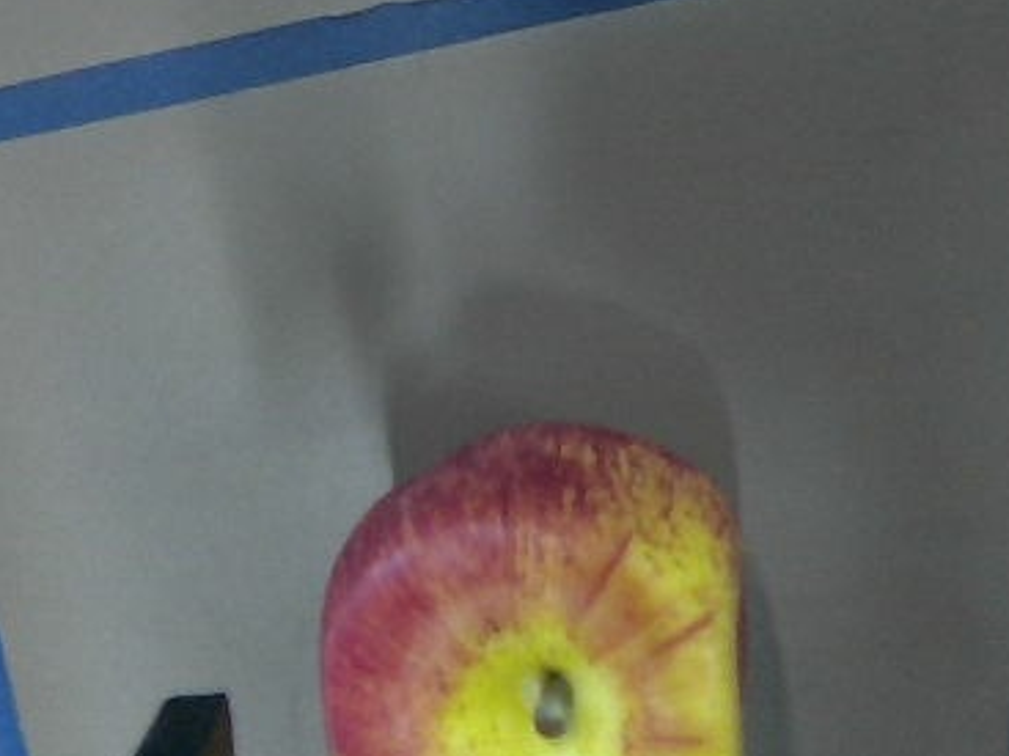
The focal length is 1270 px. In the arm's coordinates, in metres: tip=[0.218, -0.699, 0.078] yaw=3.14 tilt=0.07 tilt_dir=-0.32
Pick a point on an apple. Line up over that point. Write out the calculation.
Apple: at (531, 619)
Going straight down, the gripper lands at: (626, 635)
Error right in the image ≈ -0.013 m
Error up in the image ≈ 0.002 m
Image right, in the arm's axes = (cos(yaw), sin(yaw)) = (cos(3.14), sin(3.14)) = (-1.000, 0.002)
Image up, in the arm's axes = (-sin(yaw), cos(yaw)) = (-0.002, -1.000)
Move = error right · image right + error up · image up = -0.013 · (-1.000, 0.002) + 0.002 · (-0.002, -1.000) = (0.013, -0.002) m
Goal = tip + move = (0.218, -0.699) + (0.013, -0.002) = (0.231, -0.701) m
Length of the move = √(0.013² + (-0.002)²) = 0.013 m
Lined up already (within 0.02 m)? 0.013 < 0.02, so yes
